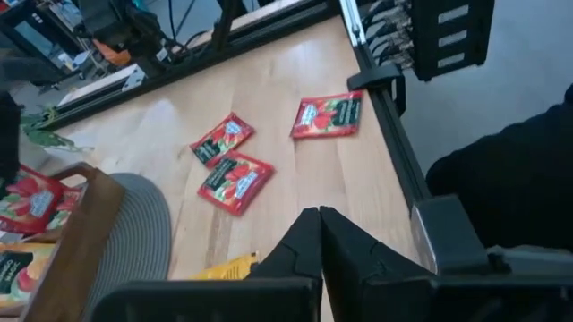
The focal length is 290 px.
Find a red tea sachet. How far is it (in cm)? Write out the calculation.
Location: (329, 113)
Opposite edges: (297, 117), (360, 112)
Span in the image = √((360 − 297)² + (117 − 112)²) = 63 px
Real span ≈ 7.3 cm
Distance from the camera = focal length × real span ÷ span in the image = 290 × 7.3 ÷ 63 = 33.6 cm
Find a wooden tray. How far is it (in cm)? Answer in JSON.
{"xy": [58, 298], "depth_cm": 27.2}
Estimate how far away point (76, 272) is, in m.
0.293
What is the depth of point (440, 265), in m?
0.145
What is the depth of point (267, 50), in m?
0.493
